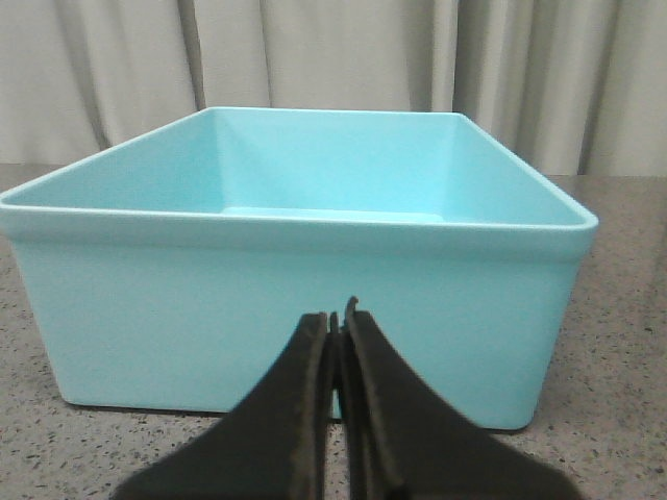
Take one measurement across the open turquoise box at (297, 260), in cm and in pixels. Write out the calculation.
Real span ≈ 22.1 cm
Endpoints: (11, 244), (576, 277)
Apparent span = √((576 − 11)² + (277 − 244)²) = 566 px
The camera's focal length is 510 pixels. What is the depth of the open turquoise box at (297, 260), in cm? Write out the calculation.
Distance = focal length × real span / apparent span = 510 × 22.1 / 566 = 19.9 cm
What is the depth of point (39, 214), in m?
0.20
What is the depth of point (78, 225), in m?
0.20
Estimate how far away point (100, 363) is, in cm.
22.7
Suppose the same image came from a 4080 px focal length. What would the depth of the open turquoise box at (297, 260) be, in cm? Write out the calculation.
Distance = focal length × real span / apparent span = 4080 × 22.1 / 566 = 159.3 cm
